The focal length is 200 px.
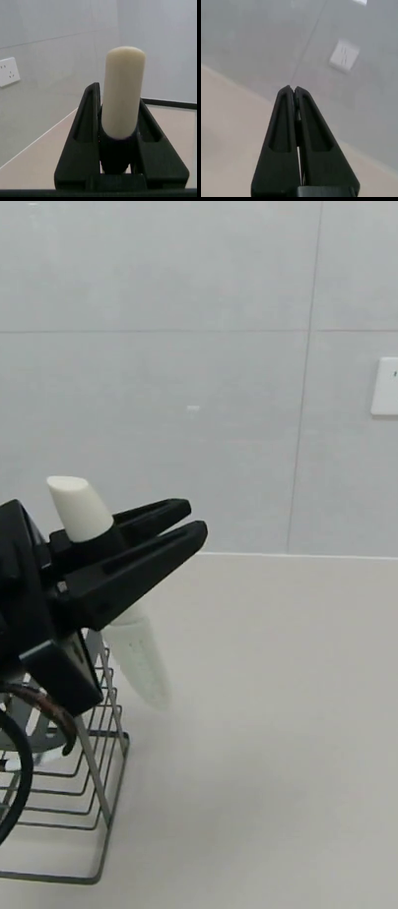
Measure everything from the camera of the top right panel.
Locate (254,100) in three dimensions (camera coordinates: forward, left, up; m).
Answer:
(0.804, 0.191, -0.009)

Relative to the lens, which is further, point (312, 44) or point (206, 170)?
point (312, 44)

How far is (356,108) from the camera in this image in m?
0.728

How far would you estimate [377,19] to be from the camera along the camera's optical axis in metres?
0.663

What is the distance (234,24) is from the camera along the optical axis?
0.862 m

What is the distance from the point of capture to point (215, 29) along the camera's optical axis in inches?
35.66

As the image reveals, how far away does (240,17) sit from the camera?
844 millimetres

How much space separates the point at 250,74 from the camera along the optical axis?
873mm

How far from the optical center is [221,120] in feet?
1.923

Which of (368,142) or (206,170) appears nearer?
(206,170)

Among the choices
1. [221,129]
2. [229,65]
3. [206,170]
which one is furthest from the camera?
[229,65]

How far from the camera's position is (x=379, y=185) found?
0.663 metres

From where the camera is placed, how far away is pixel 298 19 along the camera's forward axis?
0.754 metres

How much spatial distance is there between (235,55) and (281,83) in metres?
0.275

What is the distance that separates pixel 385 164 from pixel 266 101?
0.515 meters

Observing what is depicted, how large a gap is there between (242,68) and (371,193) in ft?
2.274

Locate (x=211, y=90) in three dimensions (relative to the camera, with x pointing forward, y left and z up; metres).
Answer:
(0.726, 0.340, 0.031)

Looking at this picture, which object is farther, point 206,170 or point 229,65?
point 229,65

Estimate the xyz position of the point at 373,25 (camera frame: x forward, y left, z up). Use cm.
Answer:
(67.0, -24.0, 24.1)

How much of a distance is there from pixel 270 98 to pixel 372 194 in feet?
1.682

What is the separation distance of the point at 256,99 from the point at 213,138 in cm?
33.7

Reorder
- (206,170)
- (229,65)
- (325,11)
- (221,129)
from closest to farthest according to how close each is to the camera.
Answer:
(206,170) < (221,129) < (325,11) < (229,65)

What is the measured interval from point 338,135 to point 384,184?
21.7 centimetres
